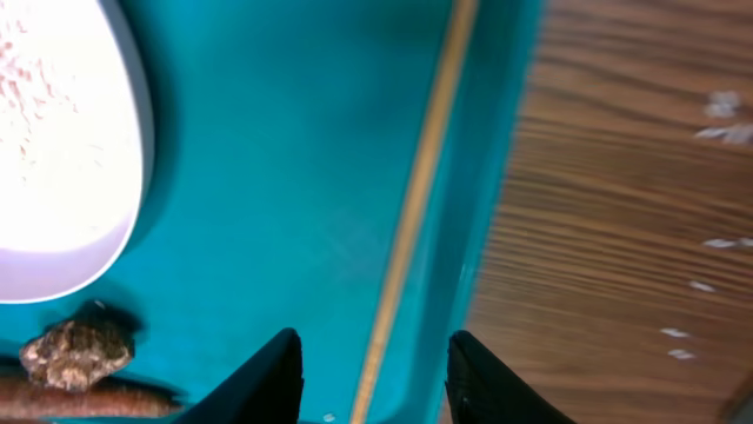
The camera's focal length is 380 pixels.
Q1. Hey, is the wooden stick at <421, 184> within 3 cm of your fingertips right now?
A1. nope

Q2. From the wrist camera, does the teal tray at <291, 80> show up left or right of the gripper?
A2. left

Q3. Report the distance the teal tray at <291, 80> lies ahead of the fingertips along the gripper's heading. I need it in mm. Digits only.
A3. 67

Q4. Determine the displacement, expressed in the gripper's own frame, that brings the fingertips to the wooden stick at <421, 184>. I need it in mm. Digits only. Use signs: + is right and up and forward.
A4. 18, 20, 63

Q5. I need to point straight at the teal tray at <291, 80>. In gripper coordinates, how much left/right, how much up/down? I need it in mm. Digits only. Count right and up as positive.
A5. -29, 57

